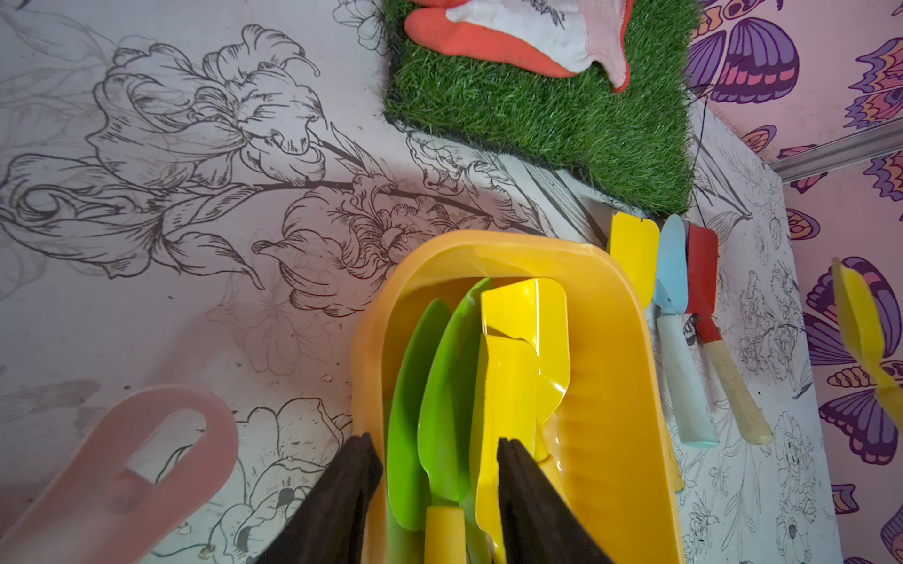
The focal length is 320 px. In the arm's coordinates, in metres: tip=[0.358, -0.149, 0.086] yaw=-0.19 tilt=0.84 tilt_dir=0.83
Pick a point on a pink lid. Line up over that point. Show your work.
Pink lid: at (98, 479)
Where the gripper would land: (406, 438)
Gap right in the image ~ -0.092 m
Gap up in the image ~ -0.009 m
Image right, in the arm's axes = (cos(yaw), sin(yaw)) = (cos(-0.19), sin(-0.19)) = (0.982, -0.189)
Image up, in the arm's axes = (-sin(yaw), cos(yaw)) = (0.189, 0.982)
Move = gap right * image right + gap up * image up = -0.092 * (0.982, -0.189) + (-0.009) * (0.189, 0.982) = (-0.092, 0.009) m
Target = tip + move = (0.358, -0.149) + (-0.092, 0.009) = (0.266, -0.140) m
Distance to move = sqrt((-0.092)**2 + 0.009**2) = 0.092 m
Lined up before the move (within 0.02 m)? 0.092 >= 0.02, so no
